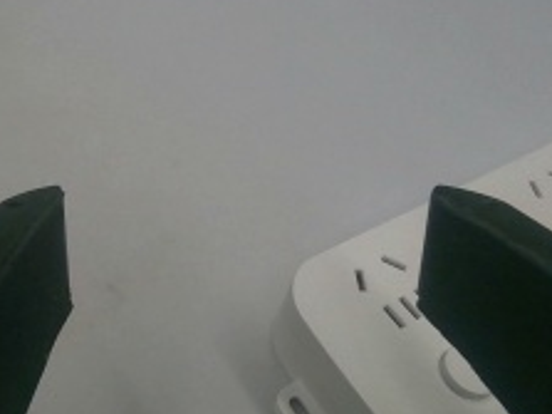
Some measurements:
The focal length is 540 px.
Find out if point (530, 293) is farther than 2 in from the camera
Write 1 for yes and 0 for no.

1

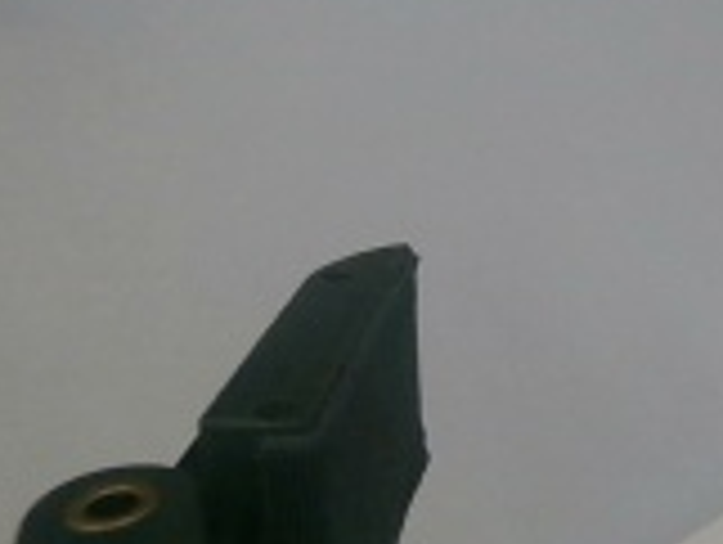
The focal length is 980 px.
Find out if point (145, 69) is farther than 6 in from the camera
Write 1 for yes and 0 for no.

1

